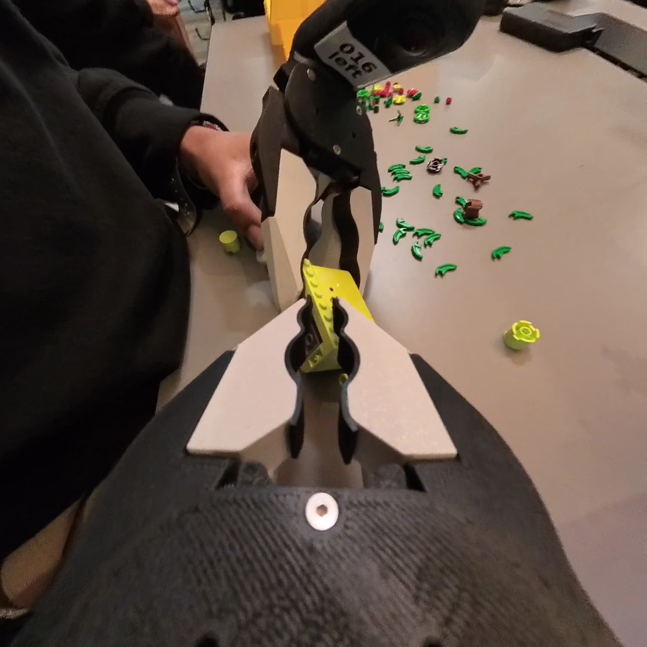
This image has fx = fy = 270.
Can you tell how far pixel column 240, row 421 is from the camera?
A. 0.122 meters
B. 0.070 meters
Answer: B
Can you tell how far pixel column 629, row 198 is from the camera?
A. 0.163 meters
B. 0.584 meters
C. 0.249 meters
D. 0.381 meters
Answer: C
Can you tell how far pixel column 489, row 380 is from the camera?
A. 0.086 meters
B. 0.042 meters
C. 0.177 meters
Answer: C
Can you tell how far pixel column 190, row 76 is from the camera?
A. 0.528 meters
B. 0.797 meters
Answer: B
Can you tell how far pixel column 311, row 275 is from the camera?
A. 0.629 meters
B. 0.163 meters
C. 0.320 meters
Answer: B
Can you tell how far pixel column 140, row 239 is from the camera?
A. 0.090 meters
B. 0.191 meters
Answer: B
